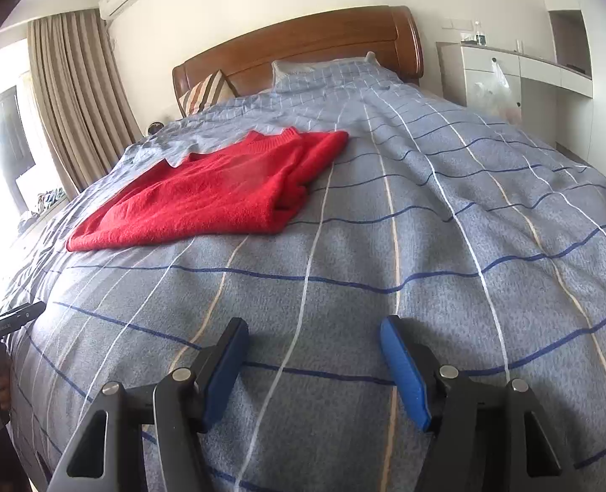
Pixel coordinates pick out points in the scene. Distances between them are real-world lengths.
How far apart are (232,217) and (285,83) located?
139.8 cm

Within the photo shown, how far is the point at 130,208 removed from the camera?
252mm

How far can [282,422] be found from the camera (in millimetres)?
70

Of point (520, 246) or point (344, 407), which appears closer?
point (344, 407)

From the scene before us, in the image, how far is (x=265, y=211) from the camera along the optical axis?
0.553 feet

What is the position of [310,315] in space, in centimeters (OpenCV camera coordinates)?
(0.3, 2.8, 10.4)

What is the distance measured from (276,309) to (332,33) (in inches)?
71.23

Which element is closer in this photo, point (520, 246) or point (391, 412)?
point (391, 412)

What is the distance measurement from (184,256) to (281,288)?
86 millimetres

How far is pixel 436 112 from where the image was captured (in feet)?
0.88

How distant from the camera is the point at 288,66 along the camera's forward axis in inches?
51.73

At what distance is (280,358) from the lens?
0.296ft

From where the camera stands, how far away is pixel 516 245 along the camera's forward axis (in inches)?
3.96

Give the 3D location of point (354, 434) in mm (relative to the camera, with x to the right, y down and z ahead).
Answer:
(15, 57, 63)

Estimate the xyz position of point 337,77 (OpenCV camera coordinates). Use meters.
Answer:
(0.169, -0.880, 1.138)

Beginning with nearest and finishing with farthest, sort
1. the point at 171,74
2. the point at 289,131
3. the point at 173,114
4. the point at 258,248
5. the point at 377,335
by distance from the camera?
the point at 377,335 → the point at 258,248 → the point at 289,131 → the point at 171,74 → the point at 173,114

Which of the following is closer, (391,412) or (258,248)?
(391,412)

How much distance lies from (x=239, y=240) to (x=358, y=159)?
143 mm

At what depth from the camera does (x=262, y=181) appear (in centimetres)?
21.0

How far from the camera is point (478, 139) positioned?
0.630 feet

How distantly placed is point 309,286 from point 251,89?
1849 millimetres

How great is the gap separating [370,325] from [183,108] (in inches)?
80.60

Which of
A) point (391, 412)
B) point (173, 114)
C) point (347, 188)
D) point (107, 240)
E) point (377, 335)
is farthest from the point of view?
point (173, 114)
